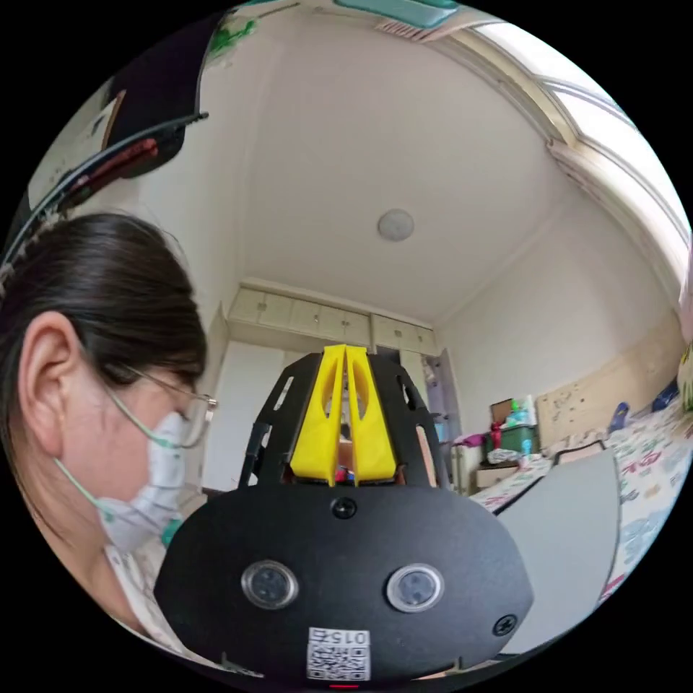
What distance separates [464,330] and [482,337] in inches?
20.30

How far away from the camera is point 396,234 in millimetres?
2826

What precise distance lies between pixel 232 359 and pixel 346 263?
286.6 centimetres

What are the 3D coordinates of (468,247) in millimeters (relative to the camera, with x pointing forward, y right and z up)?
(2845, 2077, 1785)

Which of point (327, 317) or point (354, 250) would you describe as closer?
point (354, 250)

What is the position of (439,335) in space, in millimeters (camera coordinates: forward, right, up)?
(4636, 2253, 410)

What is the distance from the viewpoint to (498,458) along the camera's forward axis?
2.091 m

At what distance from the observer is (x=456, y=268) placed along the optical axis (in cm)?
327.3

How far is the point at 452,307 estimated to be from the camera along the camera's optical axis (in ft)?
13.699

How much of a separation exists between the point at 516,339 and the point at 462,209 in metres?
2.267

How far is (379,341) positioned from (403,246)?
1929mm

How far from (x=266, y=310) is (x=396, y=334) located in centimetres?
277.9

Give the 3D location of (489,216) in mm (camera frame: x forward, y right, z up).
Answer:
(2277, 2197, 2086)

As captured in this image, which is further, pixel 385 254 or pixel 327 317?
pixel 327 317

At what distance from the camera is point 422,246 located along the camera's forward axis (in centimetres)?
297.3

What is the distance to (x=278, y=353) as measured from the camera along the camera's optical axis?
4.101m

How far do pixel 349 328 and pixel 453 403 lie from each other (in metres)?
2.695

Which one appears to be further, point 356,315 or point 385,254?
point 356,315

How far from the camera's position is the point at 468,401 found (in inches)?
137.87

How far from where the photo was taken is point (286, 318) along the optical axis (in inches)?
149.34

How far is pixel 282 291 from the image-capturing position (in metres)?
3.861
